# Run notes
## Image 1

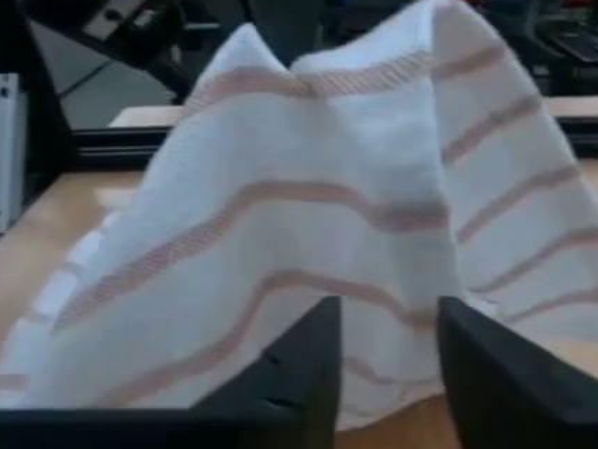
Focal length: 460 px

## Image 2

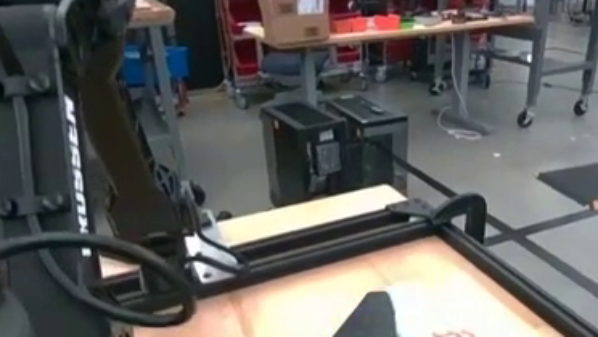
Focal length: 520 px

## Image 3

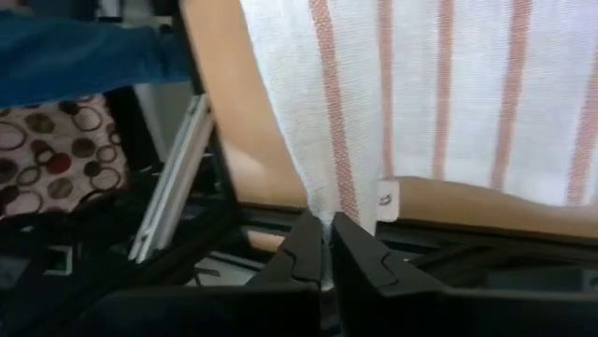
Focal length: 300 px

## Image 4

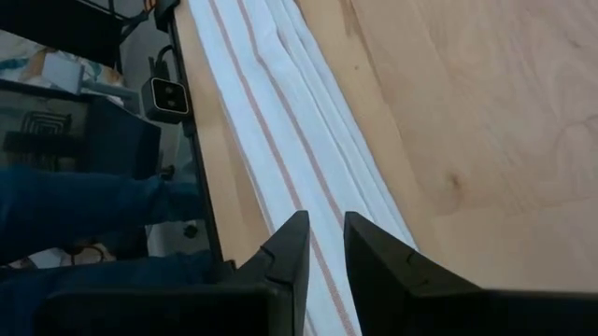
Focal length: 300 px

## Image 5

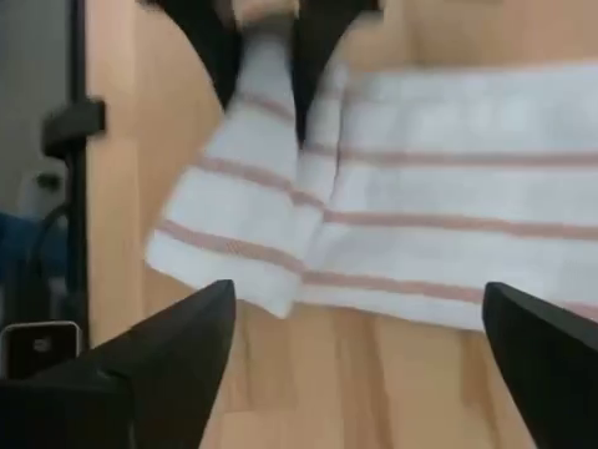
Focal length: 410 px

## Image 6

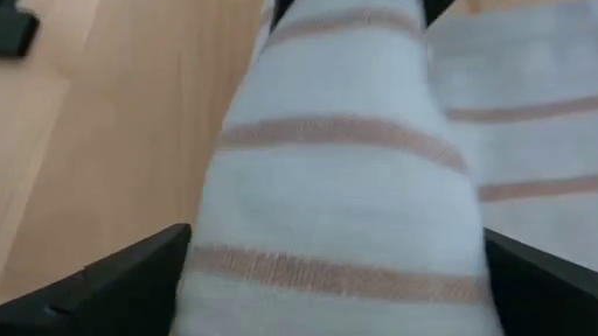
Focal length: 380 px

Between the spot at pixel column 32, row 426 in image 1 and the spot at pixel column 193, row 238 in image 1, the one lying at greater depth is the spot at pixel column 193, row 238 in image 1.
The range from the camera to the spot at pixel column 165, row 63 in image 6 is 16.8 cm.
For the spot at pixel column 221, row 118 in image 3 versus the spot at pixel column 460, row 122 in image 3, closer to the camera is the spot at pixel column 460, row 122 in image 3.
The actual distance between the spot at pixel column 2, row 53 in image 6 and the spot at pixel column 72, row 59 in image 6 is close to 3.3 cm.
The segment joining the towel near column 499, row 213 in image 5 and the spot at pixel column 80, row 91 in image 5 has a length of 29.0 cm.
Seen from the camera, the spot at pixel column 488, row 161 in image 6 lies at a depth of 14.1 cm.
